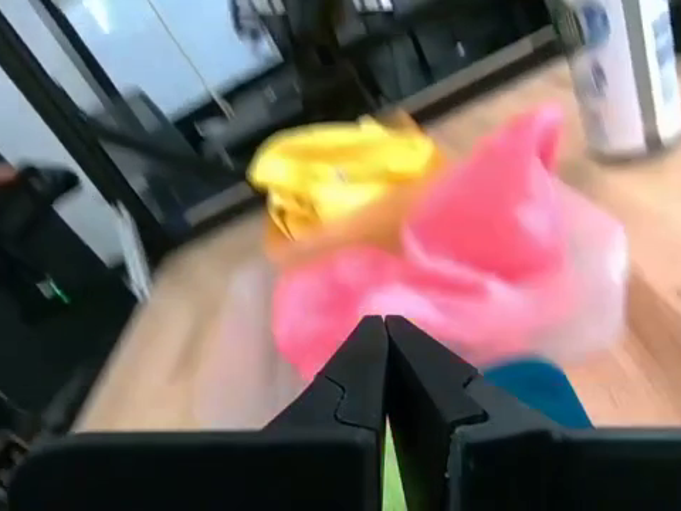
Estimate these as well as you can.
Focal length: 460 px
Out of the surface at (283, 389) and the surface at (531, 71), closest to the camera is the surface at (283, 389).
Out of the surface at (372, 420) and the surface at (456, 207), closest to the camera is the surface at (372, 420).
Out of the surface at (82, 266) and the surface at (152, 88), closest to the camera is the surface at (82, 266).
Relative to the camera, the surface at (331, 31) sits at a depth of 51.2 centimeters.
The surface at (283, 389) and the surface at (82, 266) sit about 64.2 centimeters from each other.
The vector from the surface at (531, 71) to the surface at (372, 420) has a length of 76.2 centimeters.
